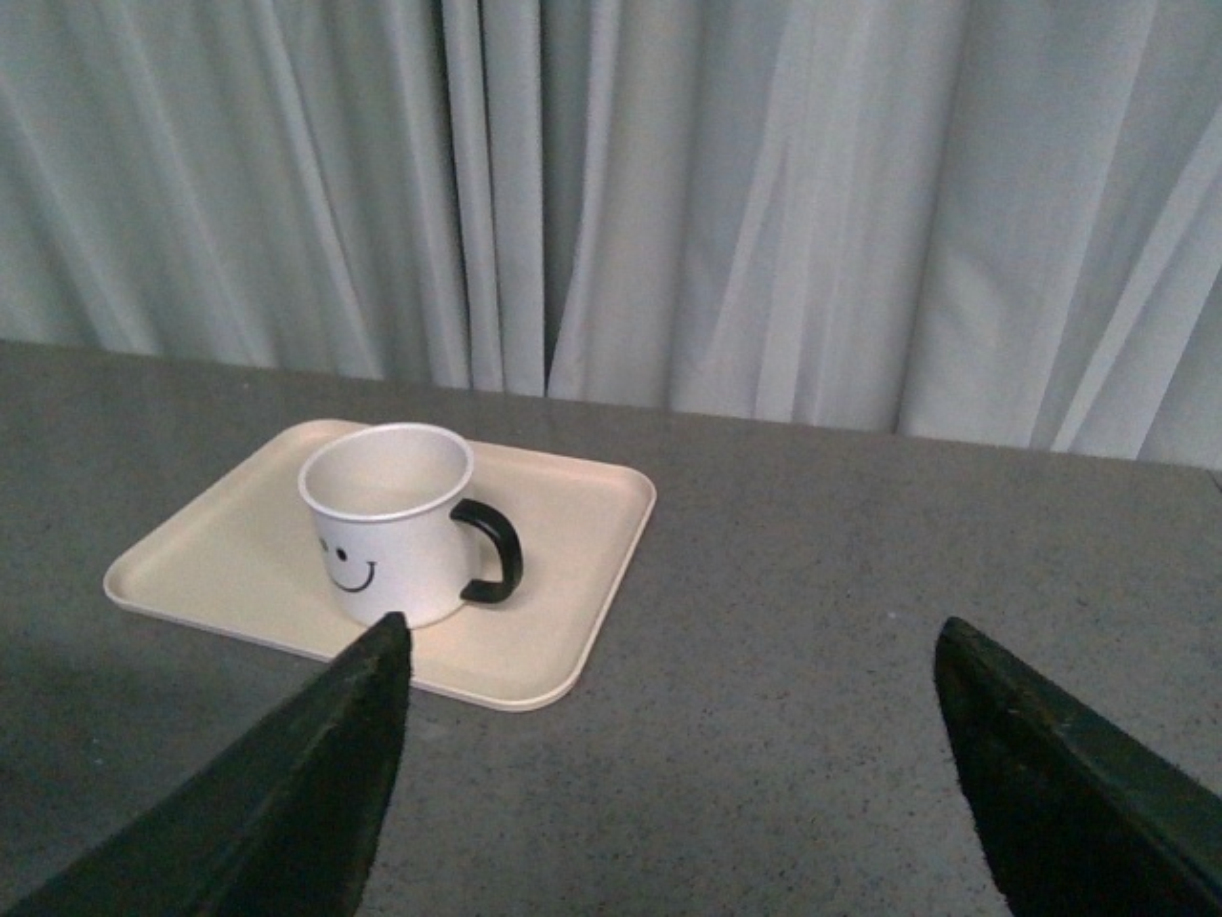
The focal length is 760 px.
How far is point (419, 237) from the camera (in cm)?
60.8
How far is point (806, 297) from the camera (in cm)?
57.3
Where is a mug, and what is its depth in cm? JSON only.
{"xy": [384, 488], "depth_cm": 45.8}
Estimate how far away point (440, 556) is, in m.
0.41
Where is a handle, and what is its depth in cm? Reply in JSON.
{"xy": [478, 514], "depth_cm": 39.8}
